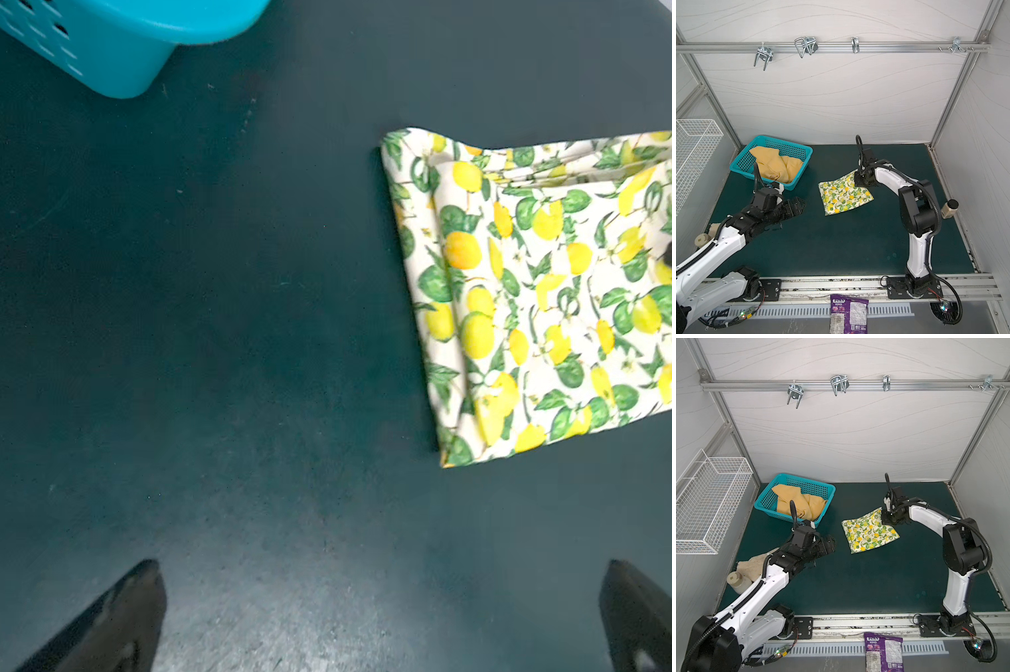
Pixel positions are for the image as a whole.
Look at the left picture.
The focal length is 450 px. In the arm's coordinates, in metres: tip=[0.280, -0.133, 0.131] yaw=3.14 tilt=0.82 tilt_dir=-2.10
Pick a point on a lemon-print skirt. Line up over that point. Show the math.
Lemon-print skirt: pixel (558, 290)
Going straight down, the gripper lands at: (246, 515)
Error right in the image ≈ 0.187 m
Error up in the image ≈ 0.119 m
Image right, in the arm's axes = (cos(yaw), sin(yaw)) = (cos(3.14), sin(3.14)) = (-1.000, 0.002)
Image up, in the arm's axes = (-sin(yaw), cos(yaw)) = (-0.002, -1.000)
Move = error right × image right + error up × image up = 0.187 × (-1.000, 0.002) + 0.119 × (-0.002, -1.000) = (-0.187, -0.119) m
New position = tip + move = (0.280, -0.133) + (-0.187, -0.119) = (0.093, -0.252) m
Distance to move = √((-0.187)² + (-0.119)²) = 0.222 m
Lined up before moving (within 0.02 m)? 0.222 ≥ 0.02, so no
